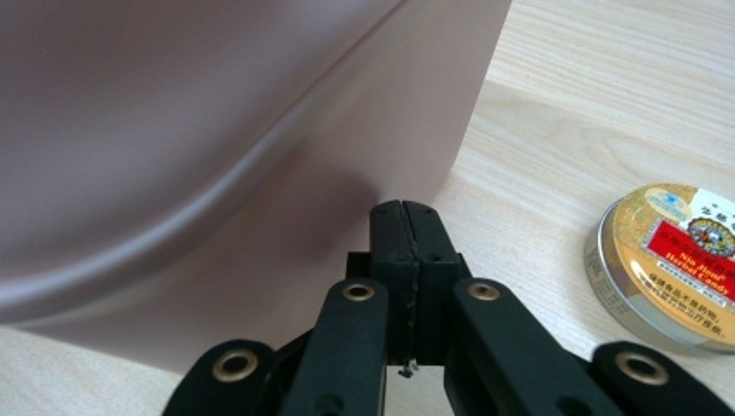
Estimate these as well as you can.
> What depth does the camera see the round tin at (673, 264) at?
The depth is 144 millimetres.
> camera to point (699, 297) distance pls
Close to 137 millimetres.
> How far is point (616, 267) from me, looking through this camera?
I'd say 148 millimetres.
